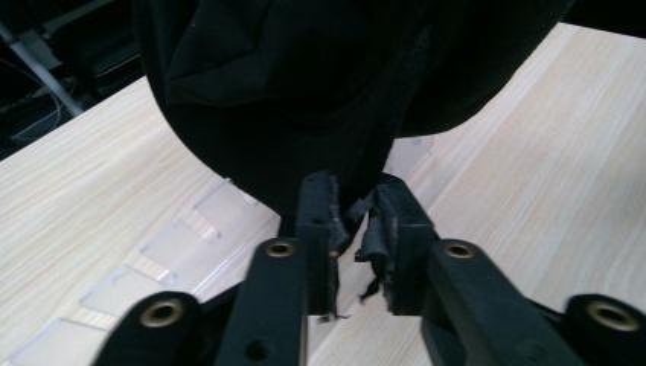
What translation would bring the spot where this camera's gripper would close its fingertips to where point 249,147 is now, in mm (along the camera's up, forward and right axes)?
(26, 57, -48)

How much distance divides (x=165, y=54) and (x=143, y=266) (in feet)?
0.433

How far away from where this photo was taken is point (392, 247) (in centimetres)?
8.2

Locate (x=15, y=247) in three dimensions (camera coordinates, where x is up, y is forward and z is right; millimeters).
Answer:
(-58, 297, -278)

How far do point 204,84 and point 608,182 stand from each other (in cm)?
29.5

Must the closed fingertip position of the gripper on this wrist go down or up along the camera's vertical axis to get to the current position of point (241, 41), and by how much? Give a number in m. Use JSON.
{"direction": "up", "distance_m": 0.063}

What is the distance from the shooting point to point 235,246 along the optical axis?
0.253 meters

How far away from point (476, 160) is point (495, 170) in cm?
1.7

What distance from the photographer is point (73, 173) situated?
0.345 meters

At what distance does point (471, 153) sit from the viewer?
11.29 inches

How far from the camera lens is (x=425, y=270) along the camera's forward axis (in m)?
0.080

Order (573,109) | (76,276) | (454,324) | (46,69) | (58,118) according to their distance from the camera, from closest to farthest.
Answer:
(454,324), (76,276), (573,109), (46,69), (58,118)

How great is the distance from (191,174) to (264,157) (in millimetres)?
179

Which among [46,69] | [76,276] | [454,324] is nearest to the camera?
[454,324]

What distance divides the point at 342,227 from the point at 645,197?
0.901 ft

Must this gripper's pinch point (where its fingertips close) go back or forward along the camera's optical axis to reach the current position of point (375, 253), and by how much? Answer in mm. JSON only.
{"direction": "back", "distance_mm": 28}

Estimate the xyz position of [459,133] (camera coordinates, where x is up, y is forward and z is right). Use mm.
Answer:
(46, 303, 125)

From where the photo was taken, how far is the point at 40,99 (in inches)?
60.68

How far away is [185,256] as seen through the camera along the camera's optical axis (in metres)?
0.216

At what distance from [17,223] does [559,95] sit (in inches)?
21.02

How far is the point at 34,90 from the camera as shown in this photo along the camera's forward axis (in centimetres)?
150.9

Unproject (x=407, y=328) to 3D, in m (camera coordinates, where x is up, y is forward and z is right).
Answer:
(-0.093, 0.212, 0.054)

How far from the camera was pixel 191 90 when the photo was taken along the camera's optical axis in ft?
0.435

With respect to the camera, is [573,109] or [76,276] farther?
[573,109]

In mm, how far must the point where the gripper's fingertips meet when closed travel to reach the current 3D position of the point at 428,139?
205

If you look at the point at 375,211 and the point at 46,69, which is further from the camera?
the point at 46,69
